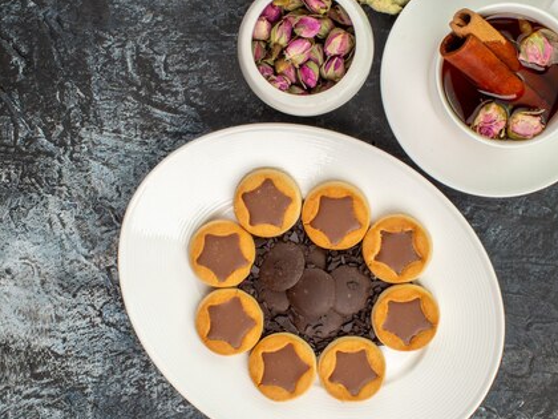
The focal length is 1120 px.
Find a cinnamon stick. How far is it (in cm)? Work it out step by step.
Position in the image: (481, 67)
Endpoints: (444, 39), (521, 95)
Span in the image = √((521 − 444)² + (95 − 39)²) = 95 px
Real span ≈ 5.7 cm
Depth = focal length × real span ÷ span in the image = 1120 × 5.7 ÷ 95 = 67.2 cm
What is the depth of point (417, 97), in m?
0.71
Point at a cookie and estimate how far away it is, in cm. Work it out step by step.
Position in the image: (267, 202)
Endpoints: (246, 229), (288, 176)
Span in the image = √((288 − 246)² + (229 − 176)²) = 68 px
Real span ≈ 4.4 cm
Depth = focal length × real span ÷ span in the image = 1120 × 4.4 ÷ 68 = 72.5 cm
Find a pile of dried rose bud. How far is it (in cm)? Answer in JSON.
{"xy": [303, 43], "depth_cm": 70.9}
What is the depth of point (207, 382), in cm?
75.3
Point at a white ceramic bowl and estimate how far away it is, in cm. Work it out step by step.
Position in the image: (315, 99)
Endpoints: (238, 59), (373, 48)
Span in the image = √((373 − 238)² + (59 − 48)²) = 135 px
Real span ≈ 8.5 cm
Depth = focal length × real span ÷ span in the image = 1120 × 8.5 ÷ 135 = 70.5 cm
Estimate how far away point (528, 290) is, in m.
0.78
